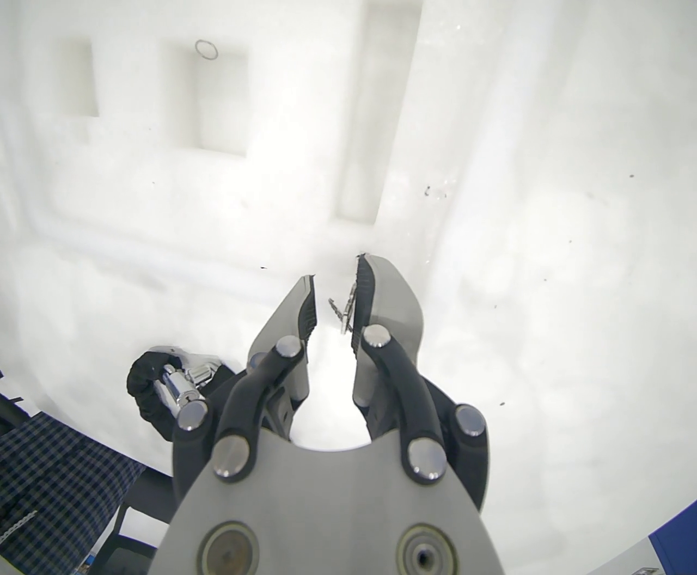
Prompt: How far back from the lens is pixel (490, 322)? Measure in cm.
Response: Approximately 17.0 centimetres.

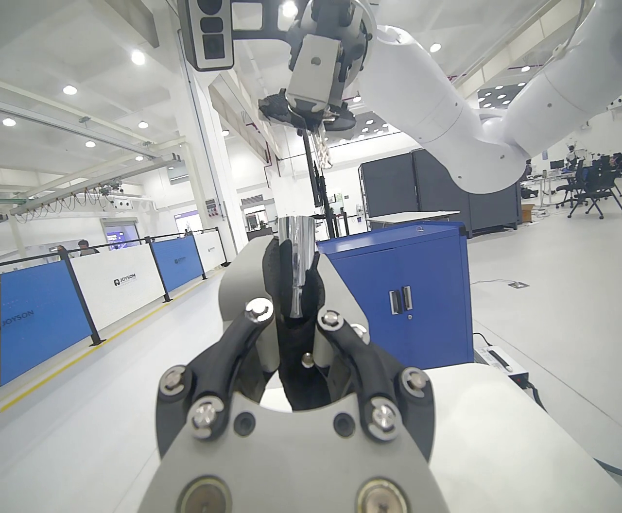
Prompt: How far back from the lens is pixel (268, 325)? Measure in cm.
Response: Approximately 8.6 centimetres.

